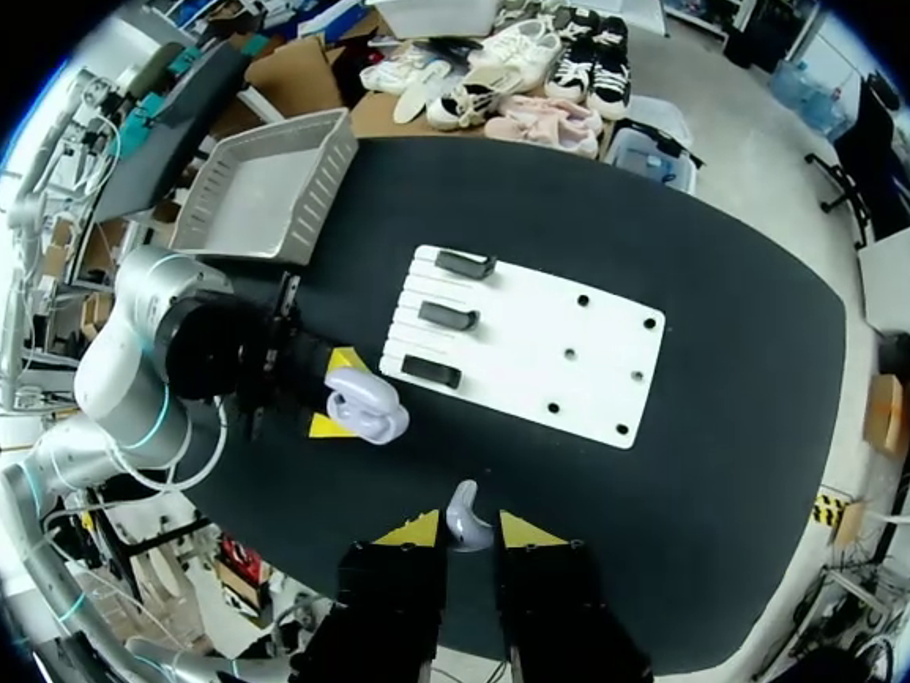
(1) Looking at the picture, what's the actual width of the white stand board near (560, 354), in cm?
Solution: Just about 15.8 cm.
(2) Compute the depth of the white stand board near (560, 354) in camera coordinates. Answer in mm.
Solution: Roughly 344 mm from the viewpoint.
